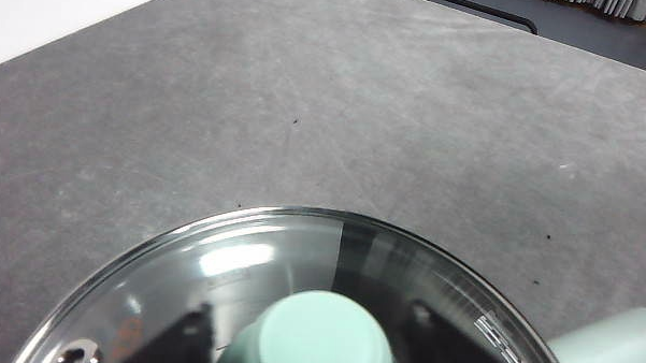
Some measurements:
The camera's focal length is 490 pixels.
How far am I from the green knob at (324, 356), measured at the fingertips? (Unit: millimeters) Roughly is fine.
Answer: Approximately 30 mm
